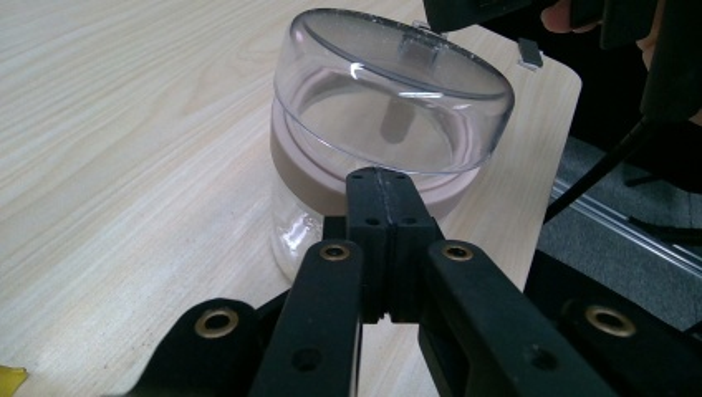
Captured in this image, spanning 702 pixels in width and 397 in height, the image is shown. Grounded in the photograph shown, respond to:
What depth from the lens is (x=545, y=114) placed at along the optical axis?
318mm

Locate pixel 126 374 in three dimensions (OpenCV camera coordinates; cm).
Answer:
(-9.5, 7.5, 15.1)

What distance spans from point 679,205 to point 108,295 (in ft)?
5.566

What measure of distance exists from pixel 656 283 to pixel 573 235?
256mm

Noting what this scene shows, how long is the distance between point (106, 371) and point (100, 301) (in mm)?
32

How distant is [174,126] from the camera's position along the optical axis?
235 mm

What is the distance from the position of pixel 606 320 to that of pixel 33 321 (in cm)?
20.9

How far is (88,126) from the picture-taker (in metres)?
0.223

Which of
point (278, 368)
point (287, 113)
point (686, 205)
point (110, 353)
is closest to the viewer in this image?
point (278, 368)

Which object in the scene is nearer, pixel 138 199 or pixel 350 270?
pixel 350 270

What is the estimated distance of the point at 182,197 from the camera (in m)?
0.205

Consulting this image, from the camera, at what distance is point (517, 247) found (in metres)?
0.226

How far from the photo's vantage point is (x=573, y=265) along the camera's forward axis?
3.428ft

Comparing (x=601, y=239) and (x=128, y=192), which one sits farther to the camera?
(x=601, y=239)

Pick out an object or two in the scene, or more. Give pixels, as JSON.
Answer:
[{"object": "clear domed lid", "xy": [389, 91]}]

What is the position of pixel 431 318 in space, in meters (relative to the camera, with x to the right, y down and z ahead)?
(0.018, 0.026, 0.079)

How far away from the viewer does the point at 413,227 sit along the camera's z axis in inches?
3.23

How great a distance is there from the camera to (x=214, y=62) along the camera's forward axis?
0.923ft
